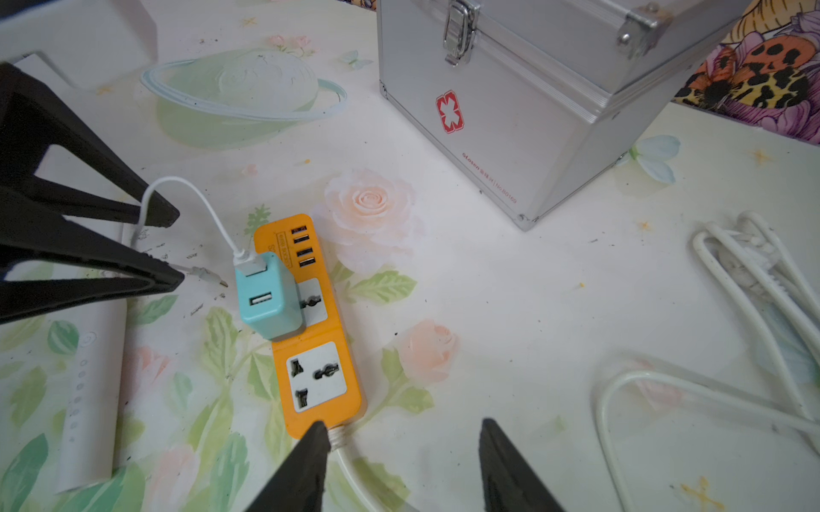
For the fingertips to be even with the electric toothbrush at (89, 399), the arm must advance 0.069 metres.
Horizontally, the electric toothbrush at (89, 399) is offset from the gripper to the left.
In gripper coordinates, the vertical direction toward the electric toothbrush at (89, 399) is down.
